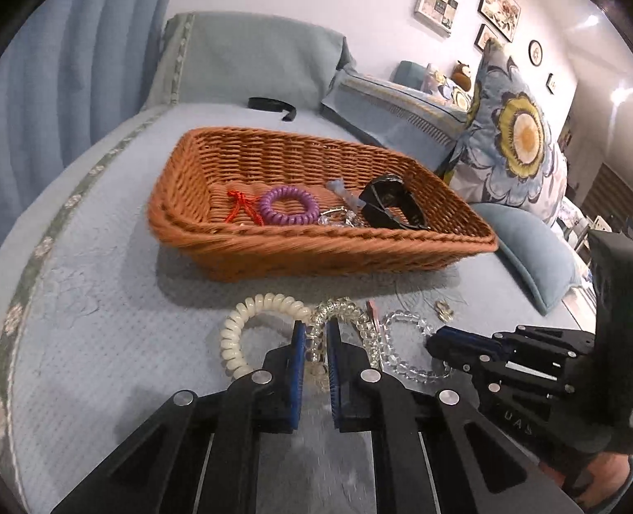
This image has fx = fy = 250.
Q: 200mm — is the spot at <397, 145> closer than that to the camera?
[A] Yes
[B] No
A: [B] No
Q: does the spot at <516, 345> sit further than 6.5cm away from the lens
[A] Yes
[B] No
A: [A] Yes
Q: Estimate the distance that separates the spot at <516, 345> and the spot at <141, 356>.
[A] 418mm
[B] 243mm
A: [B] 243mm
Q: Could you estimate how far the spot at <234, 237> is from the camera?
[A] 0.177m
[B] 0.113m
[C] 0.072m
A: [B] 0.113m
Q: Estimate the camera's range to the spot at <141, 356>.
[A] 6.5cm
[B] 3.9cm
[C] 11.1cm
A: [C] 11.1cm
